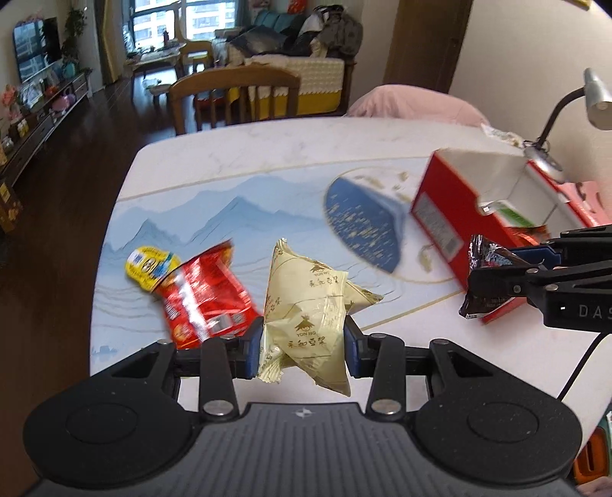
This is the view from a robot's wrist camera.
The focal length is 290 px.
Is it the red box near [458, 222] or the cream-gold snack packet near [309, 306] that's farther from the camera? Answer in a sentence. The red box is deeper.
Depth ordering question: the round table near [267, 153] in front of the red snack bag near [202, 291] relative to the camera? No
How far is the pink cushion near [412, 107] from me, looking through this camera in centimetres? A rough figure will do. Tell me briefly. Depth: 80 cm.
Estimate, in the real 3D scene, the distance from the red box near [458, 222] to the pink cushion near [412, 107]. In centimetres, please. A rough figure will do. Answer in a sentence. I get 68 cm.
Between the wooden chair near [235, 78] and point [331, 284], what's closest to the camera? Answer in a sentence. It looks like point [331, 284] is nearer.
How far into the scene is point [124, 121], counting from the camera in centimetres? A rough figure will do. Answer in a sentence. It's 220 cm away.
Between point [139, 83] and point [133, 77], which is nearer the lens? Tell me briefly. Point [133, 77], I think.
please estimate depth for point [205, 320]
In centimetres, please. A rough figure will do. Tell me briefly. Somewhere near 24 cm.
